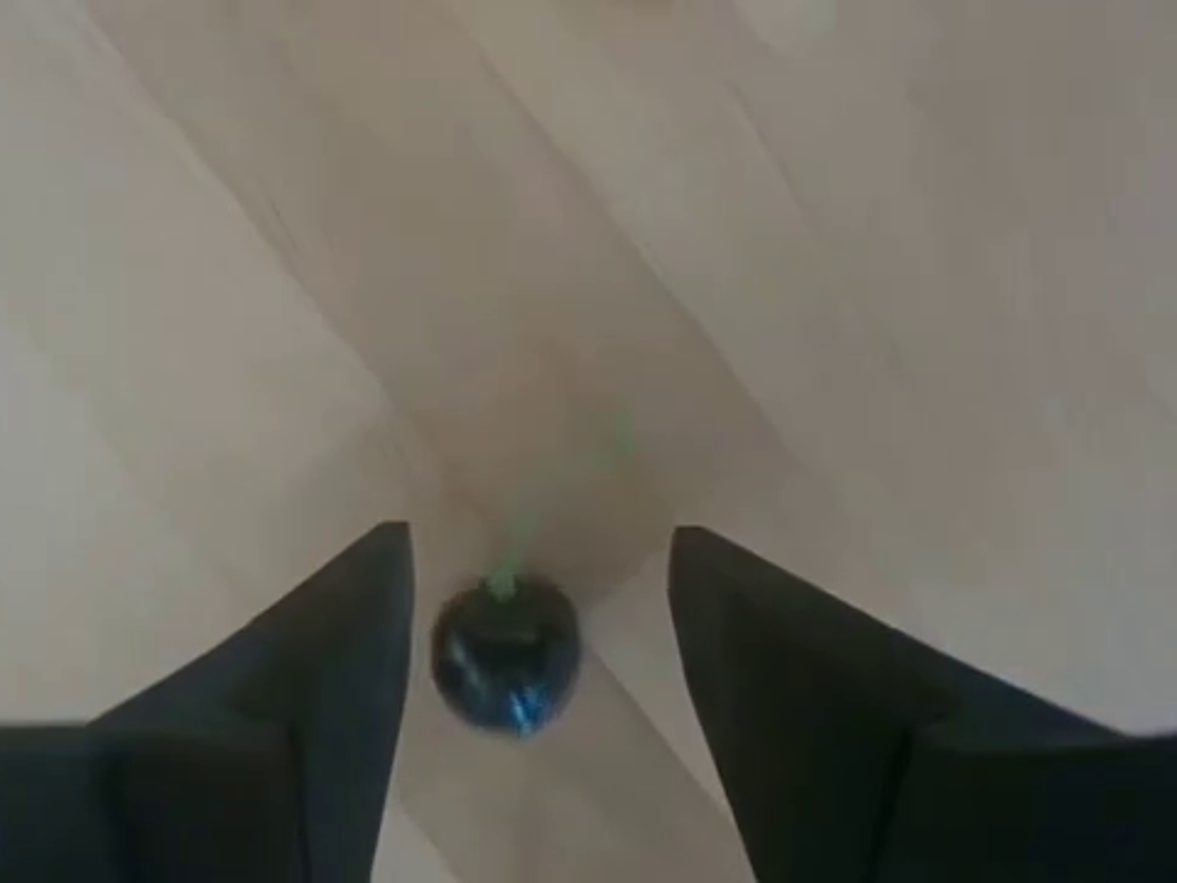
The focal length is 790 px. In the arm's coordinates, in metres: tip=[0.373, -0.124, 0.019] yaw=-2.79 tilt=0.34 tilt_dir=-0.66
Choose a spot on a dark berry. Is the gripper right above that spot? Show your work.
Dark berry: at (503, 661)
Where the gripper would land: (565, 533)
Gap right in the picture ~ -0.008 m
Gap up in the picture ~ -0.018 m
Picture right, in the arm's axes = (cos(yaw), sin(yaw)) = (cos(-2.79), sin(-2.79)) = (-0.939, -0.344)
Picture up, in the arm's axes = (-sin(yaw), cos(yaw)) = (0.344, -0.939)
Move = gap right * picture right + gap up * picture up = -0.008 * (-0.939, -0.344) + (-0.018) * (0.344, -0.939) = (0.001, 0.020) m
New position = tip + move = (0.373, -0.124) + (0.001, 0.020) = (0.374, -0.104) m
Distance to move = sqrt(0.001**2 + 0.020**2) = 0.02002 m
Lined up (within 0.02 m)? 0.02002 >= 0.02, so no
